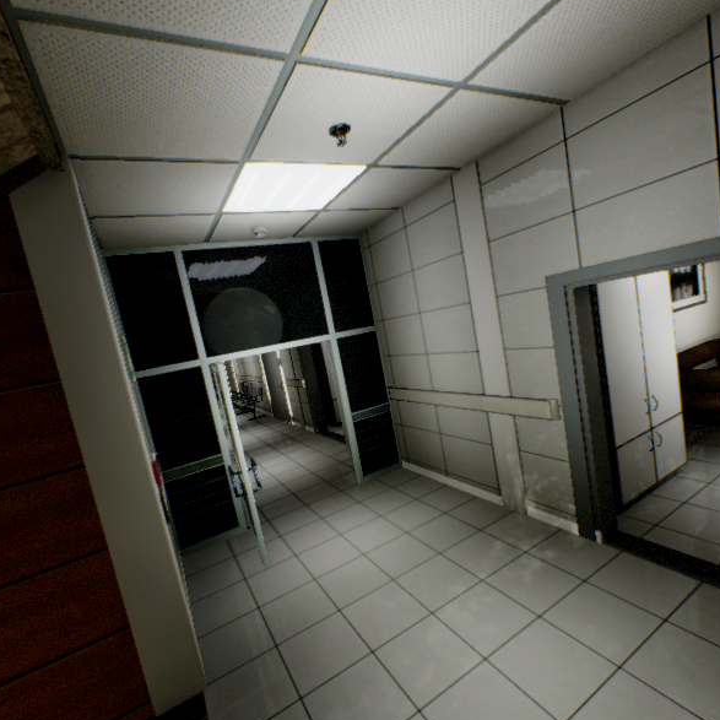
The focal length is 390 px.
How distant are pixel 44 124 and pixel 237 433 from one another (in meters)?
2.52

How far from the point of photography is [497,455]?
12.9 feet

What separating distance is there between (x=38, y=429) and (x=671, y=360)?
5.10m

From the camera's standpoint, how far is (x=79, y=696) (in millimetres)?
2160

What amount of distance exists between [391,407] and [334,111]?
12.8ft

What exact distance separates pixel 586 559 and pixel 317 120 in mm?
3600

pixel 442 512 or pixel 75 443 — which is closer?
pixel 75 443

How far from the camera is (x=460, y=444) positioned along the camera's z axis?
14.5ft

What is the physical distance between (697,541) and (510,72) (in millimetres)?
3515

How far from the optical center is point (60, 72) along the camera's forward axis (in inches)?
63.6

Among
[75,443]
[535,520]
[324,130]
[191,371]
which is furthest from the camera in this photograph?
[191,371]

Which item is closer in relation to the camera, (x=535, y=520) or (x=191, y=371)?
(x=535, y=520)

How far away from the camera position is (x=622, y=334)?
343 centimetres

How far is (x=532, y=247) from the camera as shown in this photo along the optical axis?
3171mm

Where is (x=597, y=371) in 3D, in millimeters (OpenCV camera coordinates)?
(1881, 93, 3093)

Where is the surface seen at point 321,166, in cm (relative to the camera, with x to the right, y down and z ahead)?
(-28, -143, 297)

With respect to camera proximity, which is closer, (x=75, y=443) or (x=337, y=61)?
(x=337, y=61)

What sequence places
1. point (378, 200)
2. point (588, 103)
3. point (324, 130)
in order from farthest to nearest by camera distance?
point (378, 200) → point (588, 103) → point (324, 130)

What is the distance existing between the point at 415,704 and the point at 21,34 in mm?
3446

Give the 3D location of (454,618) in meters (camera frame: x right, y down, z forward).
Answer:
(0.65, 1.78, 2.63)

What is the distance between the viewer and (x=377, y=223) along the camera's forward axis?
16.3 feet

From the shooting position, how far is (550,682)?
6.79ft

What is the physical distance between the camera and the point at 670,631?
7.34 ft
